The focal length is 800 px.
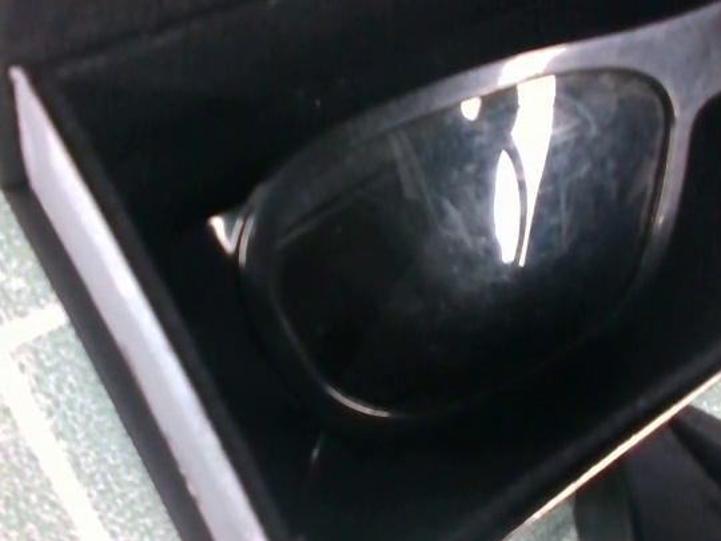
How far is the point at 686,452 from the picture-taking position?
97mm

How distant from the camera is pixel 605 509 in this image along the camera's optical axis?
9.7 centimetres

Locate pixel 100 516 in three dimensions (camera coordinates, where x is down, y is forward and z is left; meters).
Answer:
(0.032, 0.105, 0.034)

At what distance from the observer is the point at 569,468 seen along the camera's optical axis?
93 mm

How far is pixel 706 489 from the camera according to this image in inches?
3.48

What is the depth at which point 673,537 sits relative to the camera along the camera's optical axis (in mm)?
79

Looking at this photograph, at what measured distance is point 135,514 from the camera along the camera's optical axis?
0.348 ft

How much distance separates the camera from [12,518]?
102 mm

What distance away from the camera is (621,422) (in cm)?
9.8

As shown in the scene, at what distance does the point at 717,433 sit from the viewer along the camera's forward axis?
0.10 metres
